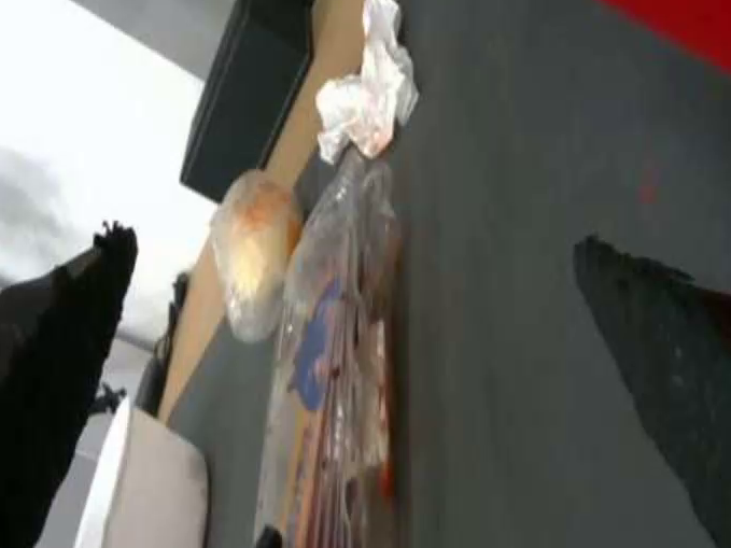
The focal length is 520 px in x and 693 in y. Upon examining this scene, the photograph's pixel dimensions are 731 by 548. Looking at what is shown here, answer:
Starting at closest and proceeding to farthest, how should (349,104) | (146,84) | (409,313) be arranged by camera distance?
(409,313)
(349,104)
(146,84)

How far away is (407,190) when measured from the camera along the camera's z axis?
1.097 ft

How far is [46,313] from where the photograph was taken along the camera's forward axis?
89 mm

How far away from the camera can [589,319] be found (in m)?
0.197

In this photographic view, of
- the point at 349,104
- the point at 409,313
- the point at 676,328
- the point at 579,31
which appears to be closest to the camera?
the point at 676,328

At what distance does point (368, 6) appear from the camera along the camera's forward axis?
0.402 metres

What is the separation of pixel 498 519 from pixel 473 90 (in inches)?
6.83

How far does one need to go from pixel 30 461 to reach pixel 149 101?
78.4 cm

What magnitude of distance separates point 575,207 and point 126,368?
1096mm

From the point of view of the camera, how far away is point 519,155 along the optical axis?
0.254 m

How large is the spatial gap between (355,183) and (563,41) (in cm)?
14.1

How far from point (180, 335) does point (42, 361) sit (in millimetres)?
865

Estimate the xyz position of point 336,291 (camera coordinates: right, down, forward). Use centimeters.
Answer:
(-1.8, 0.8, 31.0)

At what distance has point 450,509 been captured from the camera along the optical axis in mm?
230

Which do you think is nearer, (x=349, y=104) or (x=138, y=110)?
(x=349, y=104)

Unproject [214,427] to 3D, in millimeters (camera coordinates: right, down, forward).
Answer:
(-161, 123, 551)

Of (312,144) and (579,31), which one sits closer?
(579,31)

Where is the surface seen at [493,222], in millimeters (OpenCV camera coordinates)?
(60, -19, 256)

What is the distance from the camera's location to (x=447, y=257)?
280 millimetres

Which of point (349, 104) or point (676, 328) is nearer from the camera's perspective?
point (676, 328)

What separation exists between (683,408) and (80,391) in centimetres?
11.0

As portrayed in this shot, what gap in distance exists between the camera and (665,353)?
0.100 m

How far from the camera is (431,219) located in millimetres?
302
